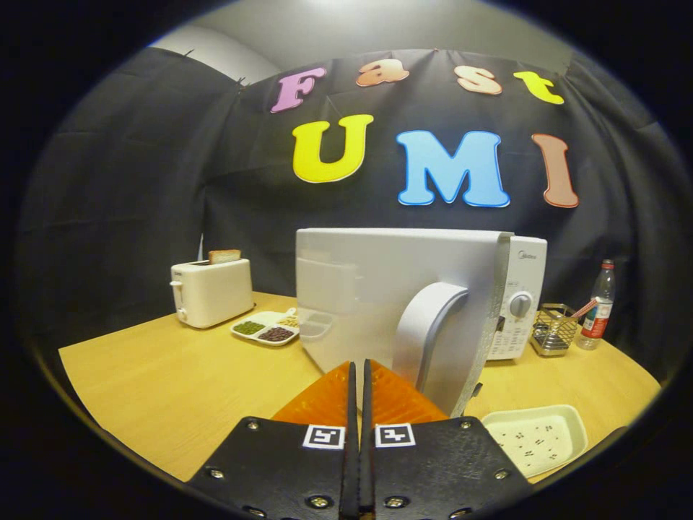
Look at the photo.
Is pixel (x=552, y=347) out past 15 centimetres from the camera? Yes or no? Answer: Yes.
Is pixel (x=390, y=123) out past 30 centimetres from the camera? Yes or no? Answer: Yes.
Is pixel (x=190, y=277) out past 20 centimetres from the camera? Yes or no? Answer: Yes.
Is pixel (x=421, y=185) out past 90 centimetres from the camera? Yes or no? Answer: No.
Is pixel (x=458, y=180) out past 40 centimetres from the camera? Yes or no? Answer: Yes.
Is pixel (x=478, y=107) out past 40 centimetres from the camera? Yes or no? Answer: Yes.
